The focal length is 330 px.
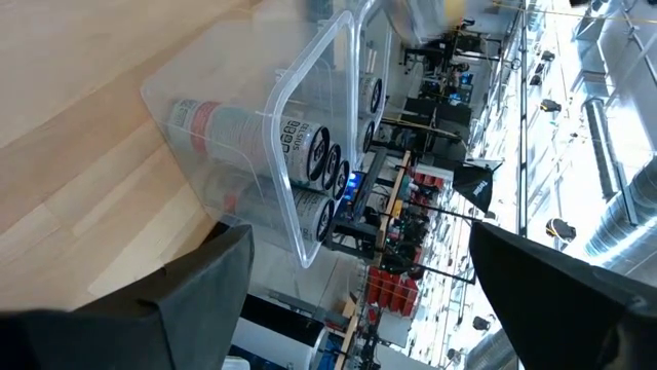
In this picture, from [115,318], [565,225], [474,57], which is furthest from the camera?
[474,57]

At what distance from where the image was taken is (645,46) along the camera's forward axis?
11.501 feet

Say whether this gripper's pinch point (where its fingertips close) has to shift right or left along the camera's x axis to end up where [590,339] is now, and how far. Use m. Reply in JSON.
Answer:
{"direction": "right", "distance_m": 0.040}

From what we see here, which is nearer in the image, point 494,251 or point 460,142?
point 494,251

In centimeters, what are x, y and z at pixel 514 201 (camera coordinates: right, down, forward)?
(269.9, 26.6, 470.7)

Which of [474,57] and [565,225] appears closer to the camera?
[565,225]

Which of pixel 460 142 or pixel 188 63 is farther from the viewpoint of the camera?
pixel 460 142

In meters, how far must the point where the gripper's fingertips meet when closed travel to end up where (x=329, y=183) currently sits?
0.27

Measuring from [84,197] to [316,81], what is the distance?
0.847 feet

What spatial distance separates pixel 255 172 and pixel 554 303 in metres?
0.26

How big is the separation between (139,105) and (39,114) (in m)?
0.08

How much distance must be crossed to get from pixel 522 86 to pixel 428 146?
7.629ft

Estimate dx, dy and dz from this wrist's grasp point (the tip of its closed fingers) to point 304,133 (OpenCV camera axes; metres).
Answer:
(-0.028, -0.062, 0.184)

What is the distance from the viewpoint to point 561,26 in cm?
469.7

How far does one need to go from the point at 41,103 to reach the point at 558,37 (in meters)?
6.07

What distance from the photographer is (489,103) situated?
16.537ft

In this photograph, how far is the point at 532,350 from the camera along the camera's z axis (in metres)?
0.08

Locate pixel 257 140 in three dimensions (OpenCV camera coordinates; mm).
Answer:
(-58, -37, 290)

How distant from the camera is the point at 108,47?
0.857 feet

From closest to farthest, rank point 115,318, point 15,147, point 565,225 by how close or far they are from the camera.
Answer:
point 115,318, point 15,147, point 565,225

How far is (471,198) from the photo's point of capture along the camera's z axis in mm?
3092

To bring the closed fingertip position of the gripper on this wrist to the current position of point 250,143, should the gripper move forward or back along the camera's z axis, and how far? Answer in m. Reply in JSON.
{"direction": "forward", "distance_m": 0.183}

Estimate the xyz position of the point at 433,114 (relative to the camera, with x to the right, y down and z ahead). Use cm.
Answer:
(142.8, -89.1, 435.2)

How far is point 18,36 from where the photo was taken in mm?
207

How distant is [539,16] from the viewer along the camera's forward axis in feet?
16.08

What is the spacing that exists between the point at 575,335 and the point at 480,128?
556.2 centimetres

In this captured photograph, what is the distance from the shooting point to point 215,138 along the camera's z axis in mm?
310
